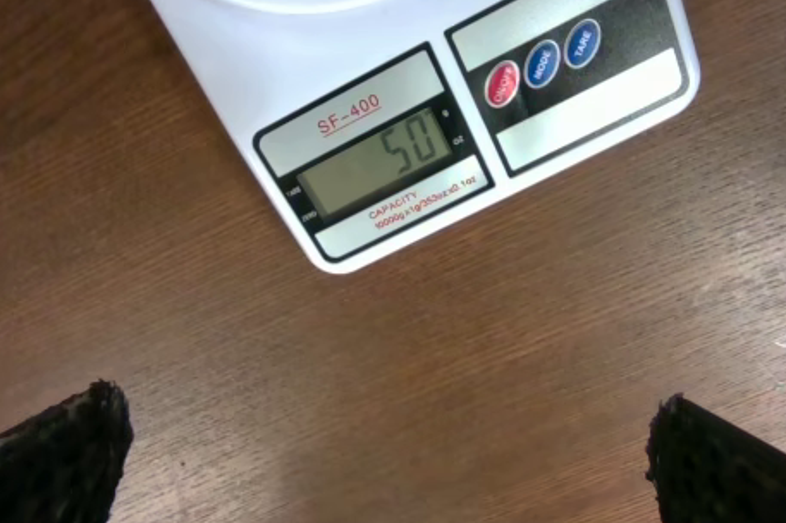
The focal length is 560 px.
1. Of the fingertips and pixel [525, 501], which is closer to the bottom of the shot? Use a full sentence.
Pixel [525, 501] is nearer the bottom of the shot than the fingertips.
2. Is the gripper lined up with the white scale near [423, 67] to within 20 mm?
no
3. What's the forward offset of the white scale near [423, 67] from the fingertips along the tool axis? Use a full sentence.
Along the gripper's pointing direction, the white scale near [423, 67] lies ahead of the fingertips by 11.9 cm.
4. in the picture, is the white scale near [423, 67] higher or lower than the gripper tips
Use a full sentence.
In the picture, the white scale near [423, 67] appears higher than the gripper tips.
